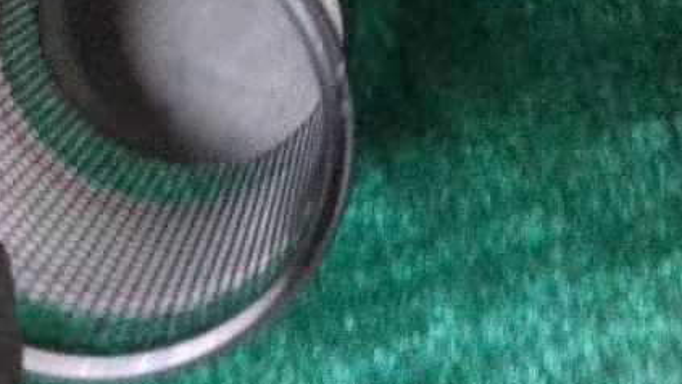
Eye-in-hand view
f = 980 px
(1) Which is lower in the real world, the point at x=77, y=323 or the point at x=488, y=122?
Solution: the point at x=488, y=122
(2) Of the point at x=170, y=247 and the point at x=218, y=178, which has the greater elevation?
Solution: the point at x=170, y=247
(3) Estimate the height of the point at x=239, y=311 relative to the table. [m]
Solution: 0.091 metres
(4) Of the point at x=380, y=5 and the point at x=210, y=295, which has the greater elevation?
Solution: the point at x=210, y=295
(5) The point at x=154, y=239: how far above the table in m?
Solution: 0.054 metres
